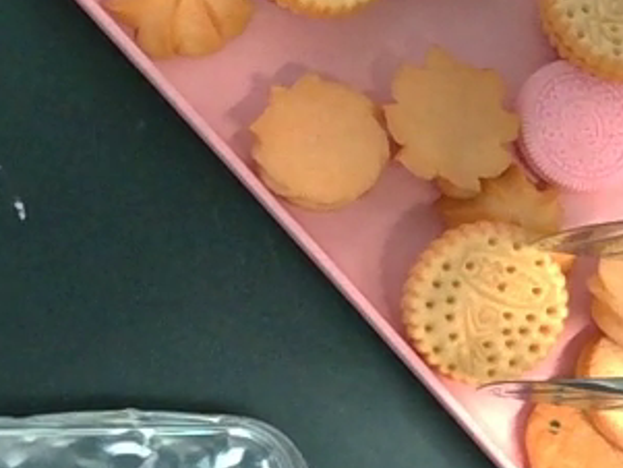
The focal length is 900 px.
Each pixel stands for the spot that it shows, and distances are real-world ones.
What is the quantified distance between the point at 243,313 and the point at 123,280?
0.037 metres

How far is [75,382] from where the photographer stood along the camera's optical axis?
0.821 feet

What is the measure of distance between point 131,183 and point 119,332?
0.147 feet

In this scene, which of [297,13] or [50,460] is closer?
[50,460]

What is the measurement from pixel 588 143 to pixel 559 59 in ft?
0.100

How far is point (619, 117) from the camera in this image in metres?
0.297

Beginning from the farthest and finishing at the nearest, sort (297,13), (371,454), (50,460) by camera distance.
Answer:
1. (297,13)
2. (371,454)
3. (50,460)

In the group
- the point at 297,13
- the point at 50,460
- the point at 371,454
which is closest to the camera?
the point at 50,460

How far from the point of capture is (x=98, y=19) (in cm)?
26.1

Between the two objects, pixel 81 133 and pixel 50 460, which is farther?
pixel 81 133

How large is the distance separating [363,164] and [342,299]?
4.1 cm

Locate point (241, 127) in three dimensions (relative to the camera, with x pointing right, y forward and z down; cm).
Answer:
(-2.2, 27.4, -3.2)

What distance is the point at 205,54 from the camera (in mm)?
273

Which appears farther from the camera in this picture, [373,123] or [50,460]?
[373,123]

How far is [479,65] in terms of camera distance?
0.296 m

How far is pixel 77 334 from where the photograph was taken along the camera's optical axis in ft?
0.832

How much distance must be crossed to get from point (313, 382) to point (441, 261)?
0.167 feet

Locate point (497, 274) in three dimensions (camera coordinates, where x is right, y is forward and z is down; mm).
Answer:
(52, 262, 12)

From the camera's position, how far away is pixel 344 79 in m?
0.285

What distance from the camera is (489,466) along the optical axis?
27.1 cm

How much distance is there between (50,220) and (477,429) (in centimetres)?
13.7

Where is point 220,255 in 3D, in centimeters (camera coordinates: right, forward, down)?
(-2.8, 26.8, 0.7)

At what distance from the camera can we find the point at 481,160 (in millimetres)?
275
